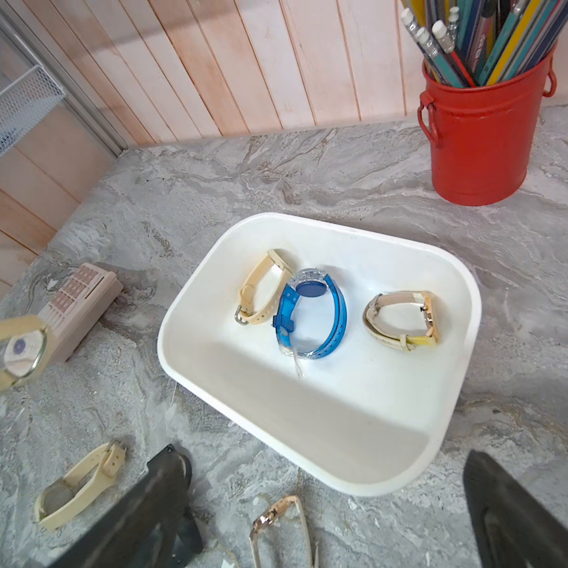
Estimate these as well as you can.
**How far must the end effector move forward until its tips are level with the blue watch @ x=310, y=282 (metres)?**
Still 0.215 m.

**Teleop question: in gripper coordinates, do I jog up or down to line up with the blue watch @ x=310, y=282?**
It's down.

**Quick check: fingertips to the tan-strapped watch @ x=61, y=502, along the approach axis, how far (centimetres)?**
11.6 cm.

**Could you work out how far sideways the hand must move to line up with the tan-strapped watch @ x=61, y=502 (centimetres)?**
24.1 cm left.

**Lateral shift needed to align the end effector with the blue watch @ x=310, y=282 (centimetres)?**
For the blue watch @ x=310, y=282: 2.0 cm left.

